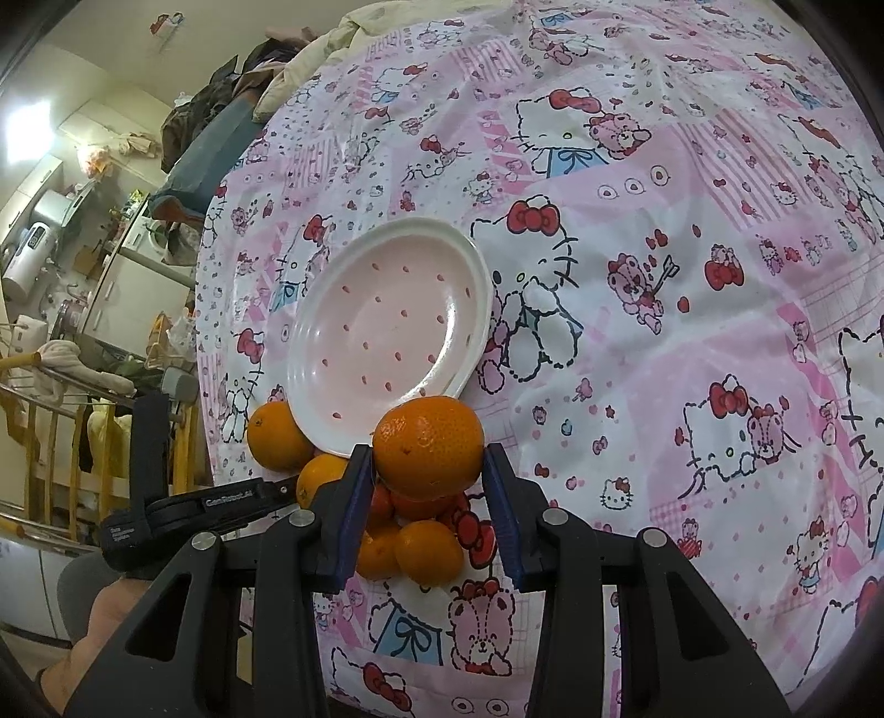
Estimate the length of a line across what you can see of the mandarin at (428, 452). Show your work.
Physical size ~ 3.8 cm
Edges: (423, 397), (434, 501)
Size in the image = sqrt((434 - 423)**2 + (501 - 397)**2) = 105 px
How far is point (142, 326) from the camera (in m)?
1.77
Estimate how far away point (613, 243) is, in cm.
18.2
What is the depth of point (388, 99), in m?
0.39
